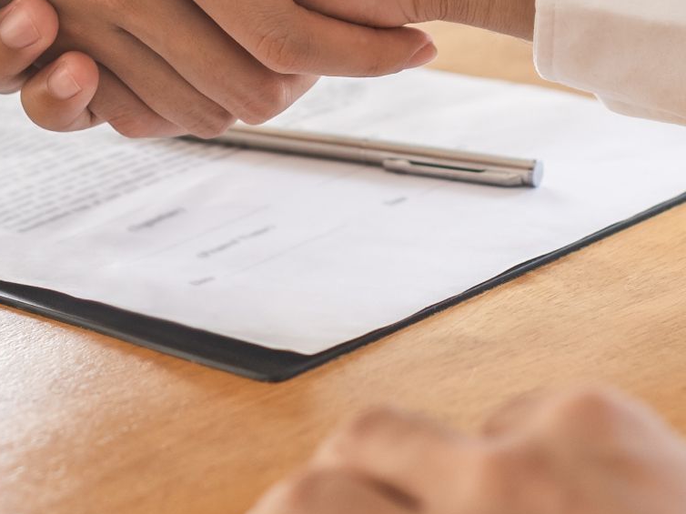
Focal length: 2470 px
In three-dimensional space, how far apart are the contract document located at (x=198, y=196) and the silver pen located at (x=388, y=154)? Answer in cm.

About 5.3 cm.

